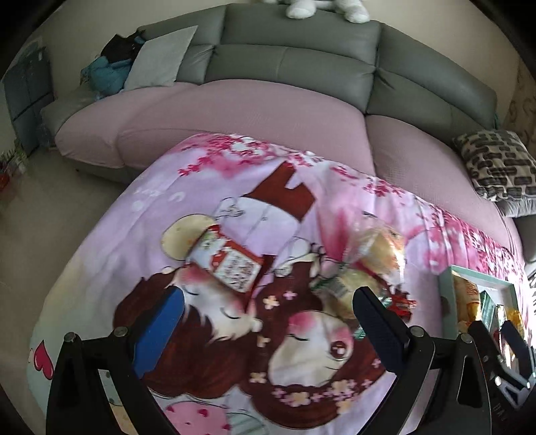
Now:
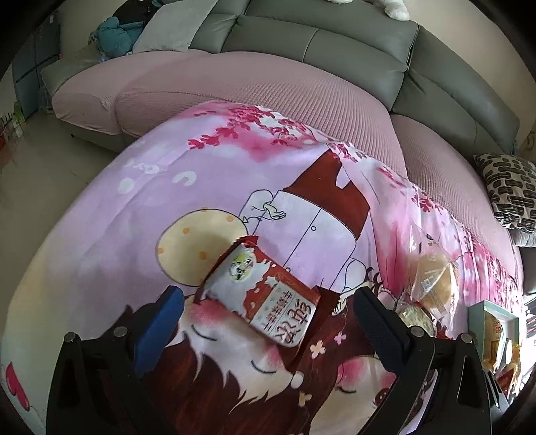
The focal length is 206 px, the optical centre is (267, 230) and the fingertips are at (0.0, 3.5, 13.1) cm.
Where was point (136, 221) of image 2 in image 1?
[146, 227]
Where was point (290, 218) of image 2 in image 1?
[247, 214]
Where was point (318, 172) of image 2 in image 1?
[273, 179]
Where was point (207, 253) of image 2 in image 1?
[192, 240]
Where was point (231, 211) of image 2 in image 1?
[207, 214]
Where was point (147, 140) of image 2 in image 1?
[149, 172]
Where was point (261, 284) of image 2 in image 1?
[221, 251]
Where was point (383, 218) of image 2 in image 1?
[328, 206]
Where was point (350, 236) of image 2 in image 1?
[295, 221]
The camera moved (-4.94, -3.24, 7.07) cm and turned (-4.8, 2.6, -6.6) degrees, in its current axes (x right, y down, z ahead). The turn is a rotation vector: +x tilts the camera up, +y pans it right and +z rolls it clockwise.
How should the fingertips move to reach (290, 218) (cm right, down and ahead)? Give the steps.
Match in image 1: (247, 214)
Lens distortion: small
Corrected for the turn = (247, 214) rotated by (4.8, -2.6, 6.6) degrees = (240, 194)
Disparity in x = 240 - 290 = -50 px
Pixels from centre = 240 - 267 = -27 px
Depth = (focal length · move right - pixels from centre · move ahead) / disparity = (206 · (-4.94) - (-27) · 7.07) / (-50) = (-1017.64 - (-190.89)) / (-50) = -826.75 / (-50) = 16.5 cm
Right of the camera = (x - centre x) · depth / focal length = (290 - 267) · 16.5 / 206 = 1.8 cm
Down from the camera = (y - centre y) · depth / focal length = (218 - 230) · 16.5 / 206 = -1.0 cm
Offset = (right, down, depth) - fingertips = (1.8, -1.0, 16.5) - (0.0, 3.5, 13.1) = (1.8, -4.5, 3.4) cm
Is that point where the fingertips would close? no
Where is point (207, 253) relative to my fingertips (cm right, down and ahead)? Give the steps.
Match in image 1: (192, 240)
Lens distortion: small
Corrected for the turn = (192, 240) rotated by (4.8, -2.6, 6.6) degrees = (181, 213)
Disparity in y = 213 - 253 = -40 px
Pixels from centre = 213 - 230 = -17 px
Depth = (focal length · move down - pixels from centre · move ahead) / disparity = (206 · (-3.24) - (-17) · 7.07) / (-40) = (-667.44 - (-120.19)) / (-40) = -547.25 / (-40) = 13.7 cm
Right of the camera = (x - centre x) · depth / focal length = (207 - 267) · 13.7 / 206 = -4.0 cm
Down from the camera = (y - centre y) · depth / focal length = (253 - 230) · 13.7 / 206 = 1.5 cm
Offset = (right, down, depth) - fingertips = (-4.0, 1.5, 13.7) - (0.0, 3.5, 13.1) = (-4.0, -2.0, 0.6) cm
Is that point where the fingertips would close? maybe
